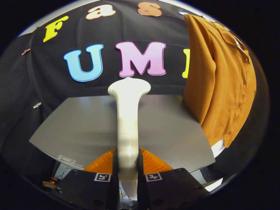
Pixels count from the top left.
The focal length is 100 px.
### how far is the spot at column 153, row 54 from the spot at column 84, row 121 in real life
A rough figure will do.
The distance from the spot at column 84, row 121 to the spot at column 153, row 54 is 63 centimeters.

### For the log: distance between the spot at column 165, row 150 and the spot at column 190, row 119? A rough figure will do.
Between the spot at column 165, row 150 and the spot at column 190, row 119, the distance is 13 centimeters.

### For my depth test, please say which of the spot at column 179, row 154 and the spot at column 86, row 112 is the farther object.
For the spot at column 179, row 154 versus the spot at column 86, row 112, the deeper object is the spot at column 86, row 112.

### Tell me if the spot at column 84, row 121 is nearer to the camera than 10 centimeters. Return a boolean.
False

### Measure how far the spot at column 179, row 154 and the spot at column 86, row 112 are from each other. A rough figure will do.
Taking depth into account, the spot at column 179, row 154 and the spot at column 86, row 112 are 30 centimeters apart.

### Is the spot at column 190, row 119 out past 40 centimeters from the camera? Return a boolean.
False

